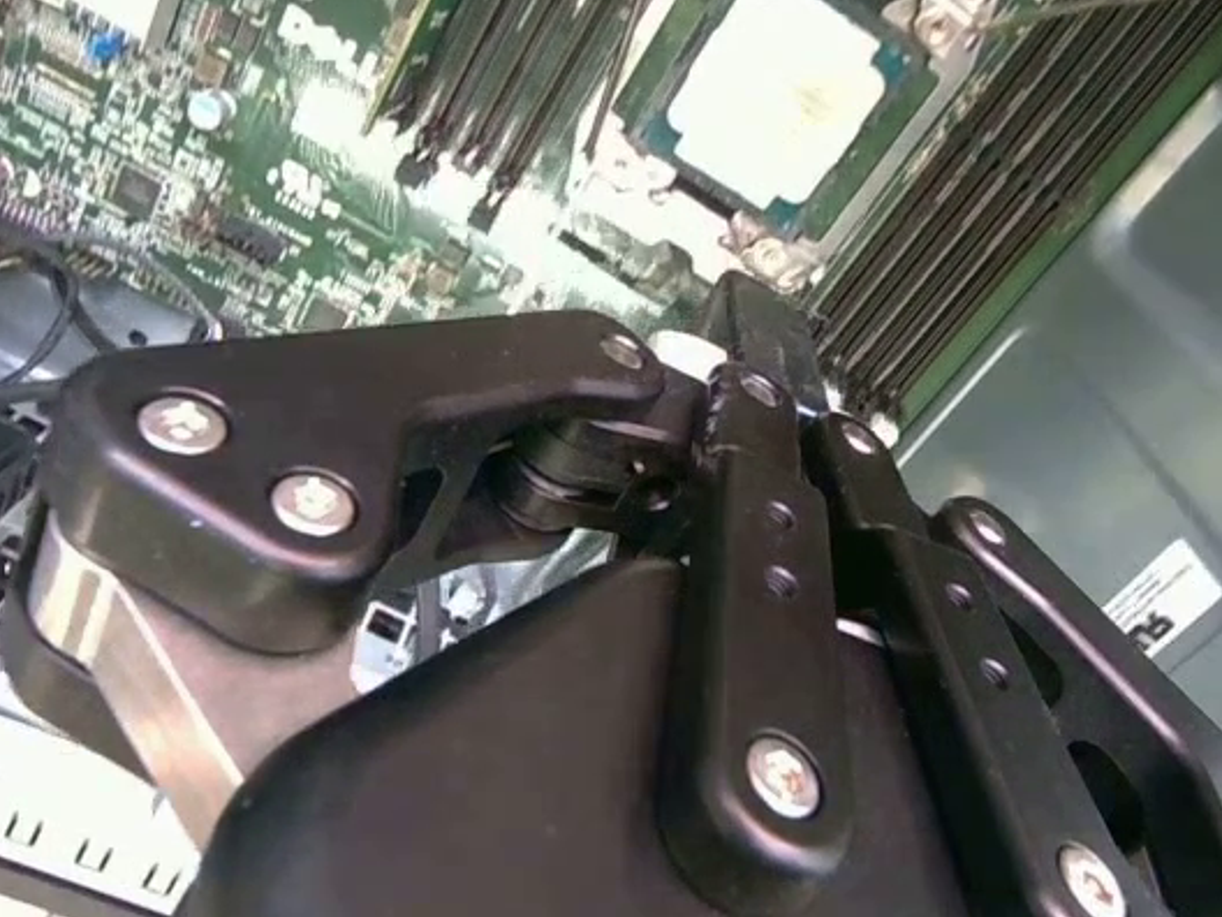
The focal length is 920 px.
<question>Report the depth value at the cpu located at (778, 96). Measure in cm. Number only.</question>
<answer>23</answer>
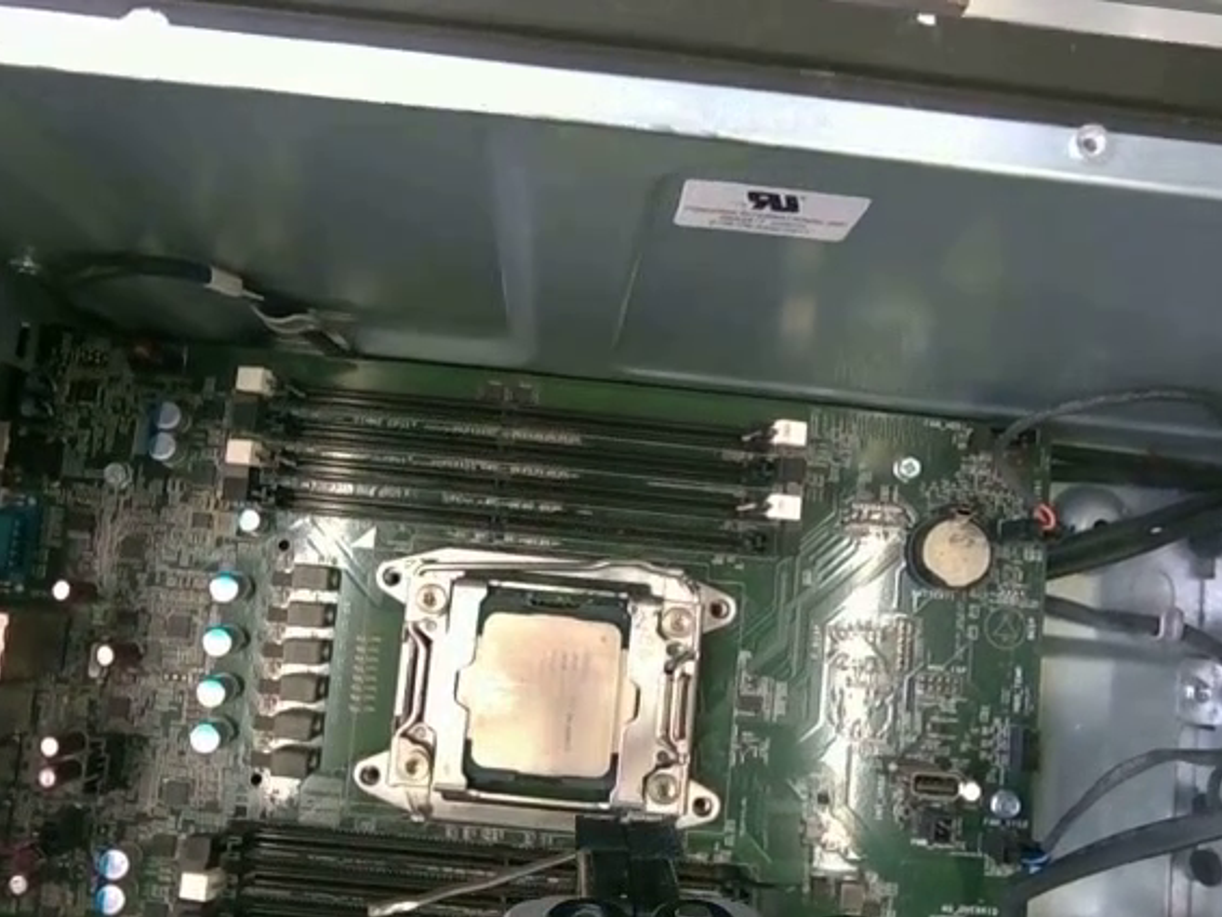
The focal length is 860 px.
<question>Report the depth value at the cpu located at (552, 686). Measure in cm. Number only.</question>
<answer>24</answer>
